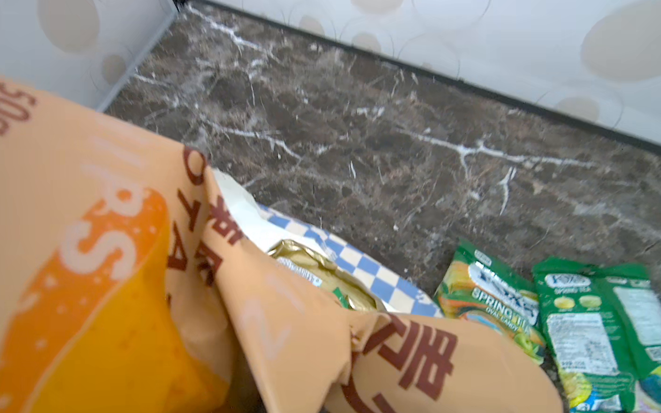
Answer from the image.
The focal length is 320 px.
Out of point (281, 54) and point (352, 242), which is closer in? point (352, 242)
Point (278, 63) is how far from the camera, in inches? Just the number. 22
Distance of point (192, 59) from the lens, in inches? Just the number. 23
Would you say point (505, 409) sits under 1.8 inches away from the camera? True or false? false
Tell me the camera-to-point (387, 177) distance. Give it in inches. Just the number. 19
